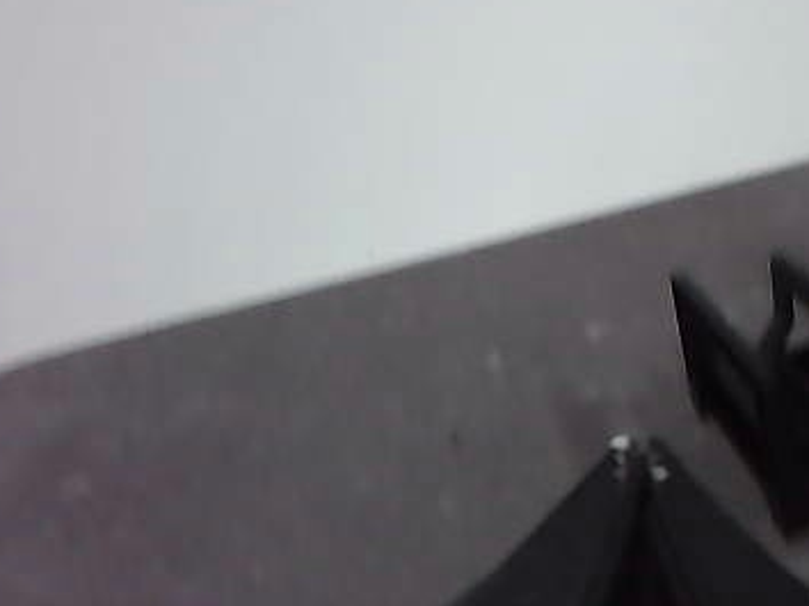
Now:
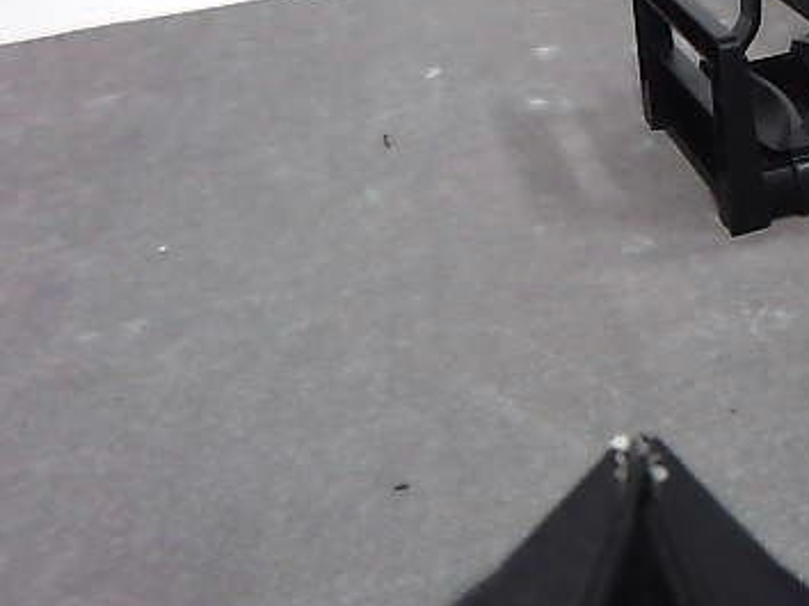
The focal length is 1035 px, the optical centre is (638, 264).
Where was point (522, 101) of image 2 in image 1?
[577, 389]
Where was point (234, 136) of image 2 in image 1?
[315, 441]
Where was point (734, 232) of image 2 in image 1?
[788, 539]
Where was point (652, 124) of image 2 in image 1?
[701, 414]
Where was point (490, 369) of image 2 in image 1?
out of view
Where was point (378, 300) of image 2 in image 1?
out of view
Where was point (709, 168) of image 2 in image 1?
[758, 468]
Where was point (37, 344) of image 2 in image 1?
out of view
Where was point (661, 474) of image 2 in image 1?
on the gripper
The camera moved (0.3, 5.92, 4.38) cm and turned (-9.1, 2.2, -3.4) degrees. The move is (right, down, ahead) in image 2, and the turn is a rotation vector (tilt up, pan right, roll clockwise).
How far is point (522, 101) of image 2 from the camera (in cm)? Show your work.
Match in image 1: (577, 389)
Lens distortion: small
With the camera's turn undone = (577, 389) rotated by (9.1, -2.2, 3.4) degrees = (535, 219)
Parallax in y = 219 − 101 = 118 px
Pixels from centre = 219 − 264 = -45 px
Depth = (focal length × move down − pixels from centre × move ahead) / parallax = (1035 × 5.92 − (-45) × 4.38) / 118 = (6127.2 − (-197.1)) / 118 = 6324.3 / 118 = 53.6 cm
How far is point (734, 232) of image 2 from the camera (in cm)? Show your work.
Match in image 1: (788, 539)
Lens distortion: small
With the camera's turn undone = (788, 539) rotated by (9.1, -2.2, 3.4) degrees = (733, 375)
Parallax in y = 375 − 232 = 143 px
Pixels from centre = 375 − 264 = 111 px
Depth = (focal length × move down − pixels from centre × move ahead) / parallax = (1035 × 5.92 − 111 × 4.38) / 143 = (6127.2 − 486.18) / 143 = 5641.02 / 143 = 39.4 cm
